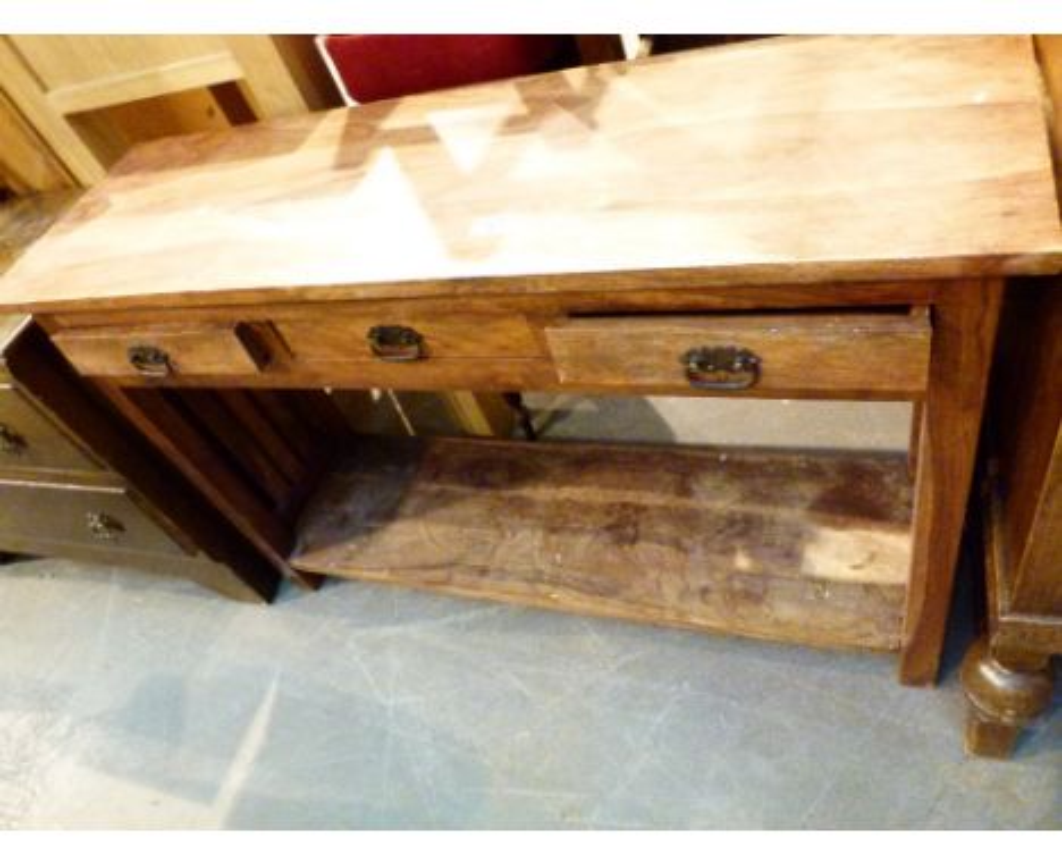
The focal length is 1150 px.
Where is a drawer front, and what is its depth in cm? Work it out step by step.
Pixel: (745, 352)
Edges: (550, 348), (926, 357)
Span in the image = sqrt((926 - 550)**2 + (357 - 348)**2) = 376 px
Real span ~ 44.3 cm
Distance = focal length * real span / span in the image = 1150 * 44.3 / 376 = 135.5 cm
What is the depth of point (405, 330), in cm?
151.5
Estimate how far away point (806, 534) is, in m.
1.892
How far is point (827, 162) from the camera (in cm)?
135.0
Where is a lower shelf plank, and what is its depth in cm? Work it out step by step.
Pixel: (629, 534)
Edges: (307, 507), (906, 557)
Span in the image = sqrt((906 - 307)**2 + (557 - 507)**2) = 601 px
Real span ~ 105.3 cm
Distance = focal length * real span / span in the image = 1150 * 105.3 / 601 = 201.5 cm
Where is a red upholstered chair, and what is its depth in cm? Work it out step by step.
Pixel: (436, 62)
Edges: (330, 66), (575, 53)
Span in the image = sqrt((575 - 330)**2 + (66 - 53)**2) = 245 px
Real span ~ 39.3 cm
Distance = focal length * real span / span in the image = 1150 * 39.3 / 245 = 184.5 cm
